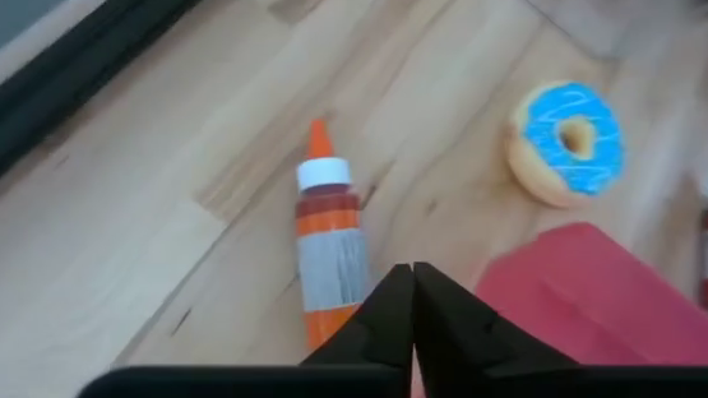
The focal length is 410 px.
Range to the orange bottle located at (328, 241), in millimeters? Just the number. 200
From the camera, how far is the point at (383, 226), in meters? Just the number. 0.239
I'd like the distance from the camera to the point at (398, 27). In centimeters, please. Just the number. 27.2
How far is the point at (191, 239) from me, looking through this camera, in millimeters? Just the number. 214
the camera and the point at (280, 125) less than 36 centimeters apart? yes
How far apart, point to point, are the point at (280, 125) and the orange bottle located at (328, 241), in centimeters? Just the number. 7.9
